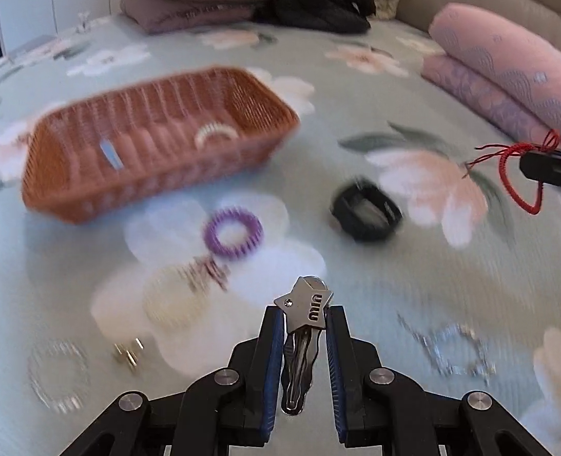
Comparing pixel <307, 447> with pixel <420, 291>, the object at greater depth is pixel <420, 291>.
From pixel <555, 328> to pixel <260, 377> it is 32 centimeters.
In camera coordinates, pixel <337, 35> has a depth of 75 centimeters.
